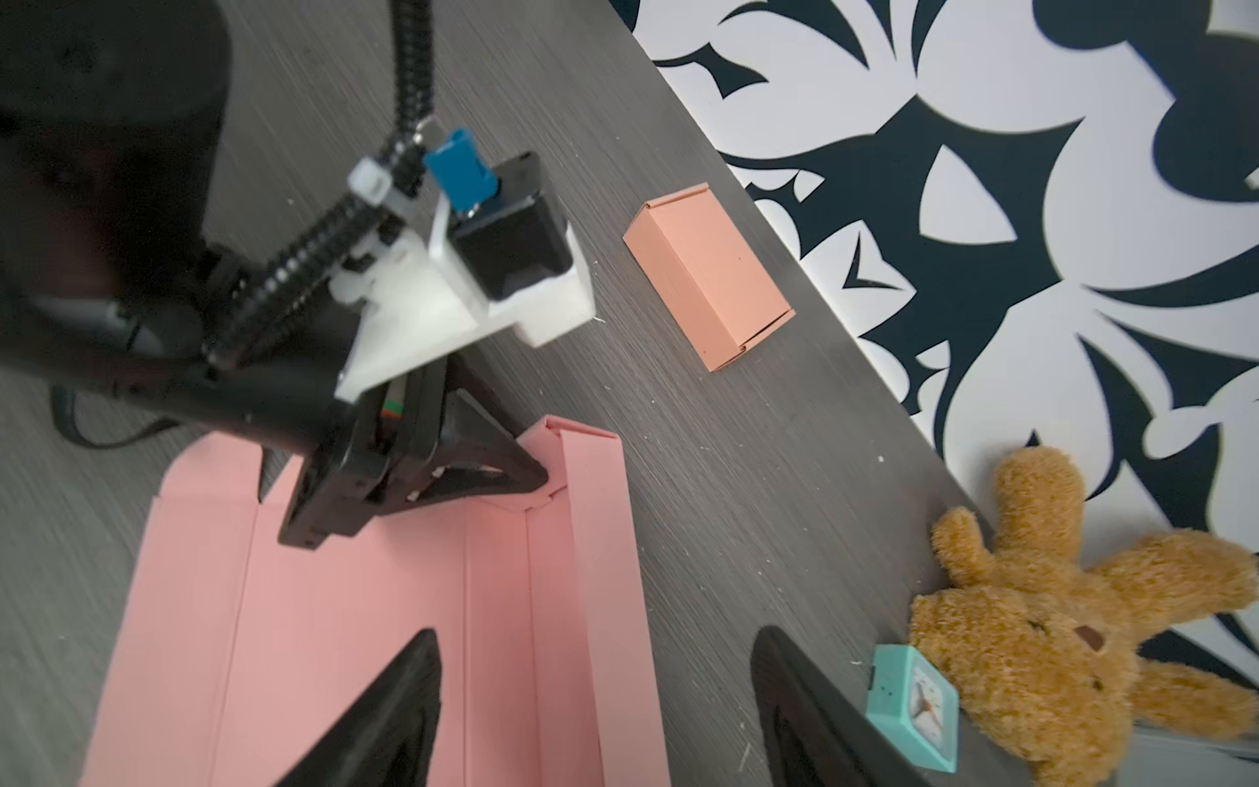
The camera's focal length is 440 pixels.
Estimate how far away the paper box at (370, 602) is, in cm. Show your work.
Real size ≈ 22.3 cm
Endpoints: (128, 602), (643, 602)
Size in pixels = 643 − 128 = 515 px
Depth = focal length × real size ÷ size in pixels = 440 × 22.3 ÷ 515 = 19.1 cm
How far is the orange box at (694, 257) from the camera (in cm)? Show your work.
Real size ≈ 15.3 cm
Endpoints: (655, 199), (754, 345)
Size in pixels = √((754 − 655)² + (345 − 199)²) = 176 px
Depth = focal length × real size ÷ size in pixels = 440 × 15.3 ÷ 176 = 38.2 cm
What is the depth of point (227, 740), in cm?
18.7
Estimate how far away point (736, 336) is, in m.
0.382
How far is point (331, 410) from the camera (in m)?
0.155
